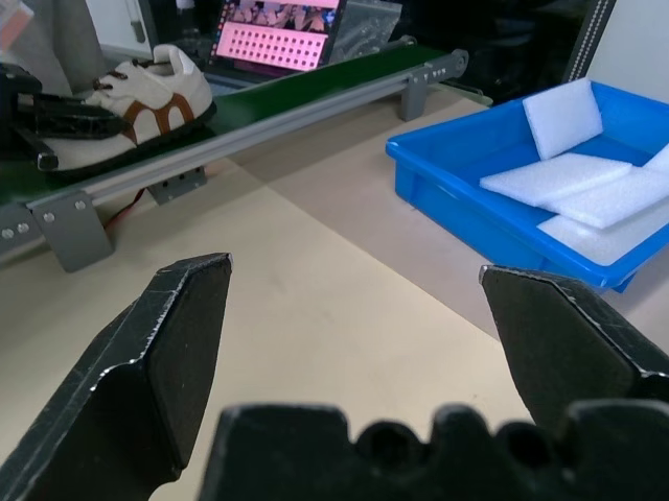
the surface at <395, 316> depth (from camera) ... 12.5 inches
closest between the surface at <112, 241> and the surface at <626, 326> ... The surface at <626, 326>
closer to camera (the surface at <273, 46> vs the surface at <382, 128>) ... The surface at <382, 128>
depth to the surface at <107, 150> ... 13.5 inches
